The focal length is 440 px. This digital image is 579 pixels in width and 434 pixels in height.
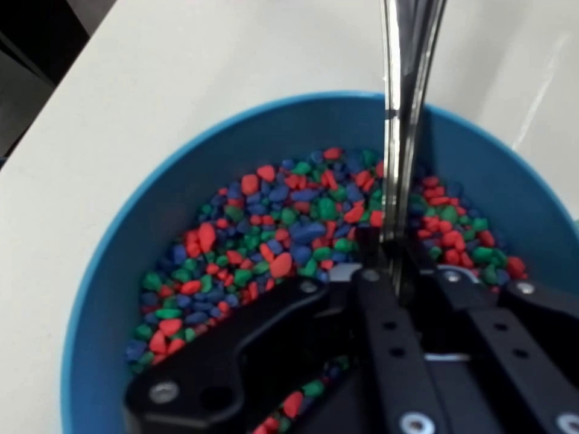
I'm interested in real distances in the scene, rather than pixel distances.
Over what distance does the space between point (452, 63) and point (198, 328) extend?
17.4 centimetres

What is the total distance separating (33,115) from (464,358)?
3.710ft

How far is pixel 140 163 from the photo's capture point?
0.649ft

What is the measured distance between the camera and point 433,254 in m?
0.167

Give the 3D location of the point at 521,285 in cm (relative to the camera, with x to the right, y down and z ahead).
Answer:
(6.3, 1.9, 11.9)

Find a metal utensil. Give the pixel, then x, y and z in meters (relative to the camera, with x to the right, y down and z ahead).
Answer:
(392,144), at (0.033, -0.023, 0.142)

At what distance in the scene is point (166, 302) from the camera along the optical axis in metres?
0.154

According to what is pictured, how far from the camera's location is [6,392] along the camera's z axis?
0.597 feet

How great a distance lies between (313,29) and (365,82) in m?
0.035

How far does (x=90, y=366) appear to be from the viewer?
0.132 meters

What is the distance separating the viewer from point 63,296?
188 millimetres

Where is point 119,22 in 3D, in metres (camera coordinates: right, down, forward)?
(-0.077, -0.088, 0.203)

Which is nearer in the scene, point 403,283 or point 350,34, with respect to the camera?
point 403,283

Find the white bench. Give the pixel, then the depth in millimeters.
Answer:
(12, 254), 188 millimeters

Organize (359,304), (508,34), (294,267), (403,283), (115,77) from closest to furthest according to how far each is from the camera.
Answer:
(359,304) < (403,283) < (294,267) < (115,77) < (508,34)

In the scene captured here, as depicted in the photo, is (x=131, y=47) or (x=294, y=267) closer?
(x=294, y=267)

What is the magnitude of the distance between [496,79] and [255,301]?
18.1 centimetres

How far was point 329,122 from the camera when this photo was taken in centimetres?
15.3

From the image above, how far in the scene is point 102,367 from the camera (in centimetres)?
13.7
